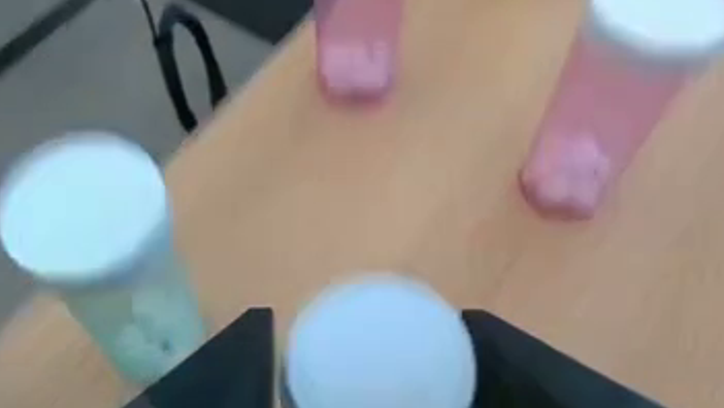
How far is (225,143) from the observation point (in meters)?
0.188

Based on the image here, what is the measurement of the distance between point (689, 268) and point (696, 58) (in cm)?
6.4

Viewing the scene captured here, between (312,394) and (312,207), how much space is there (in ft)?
0.298

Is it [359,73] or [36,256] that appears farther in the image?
[359,73]

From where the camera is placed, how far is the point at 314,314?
0.098m

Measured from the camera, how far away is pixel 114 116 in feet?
4.698

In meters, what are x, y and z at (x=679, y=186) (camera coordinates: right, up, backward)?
(0.085, 0.004, -0.188)

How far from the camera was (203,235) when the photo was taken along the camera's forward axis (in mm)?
170

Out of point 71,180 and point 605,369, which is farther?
point 605,369

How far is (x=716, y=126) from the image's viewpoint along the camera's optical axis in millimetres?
200

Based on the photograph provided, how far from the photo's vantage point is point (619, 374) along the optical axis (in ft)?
0.516

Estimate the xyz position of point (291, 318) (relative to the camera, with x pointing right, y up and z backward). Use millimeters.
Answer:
(-17, -28, -159)

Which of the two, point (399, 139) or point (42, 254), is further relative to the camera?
point (399, 139)

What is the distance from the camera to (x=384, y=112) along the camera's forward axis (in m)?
0.197

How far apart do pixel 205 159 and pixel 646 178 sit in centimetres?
12.1

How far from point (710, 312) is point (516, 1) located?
0.115 metres

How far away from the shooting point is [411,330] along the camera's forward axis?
0.097 meters

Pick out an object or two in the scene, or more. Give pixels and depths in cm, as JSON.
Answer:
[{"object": "teal bottle", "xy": [374, 396], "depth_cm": 9.0}]
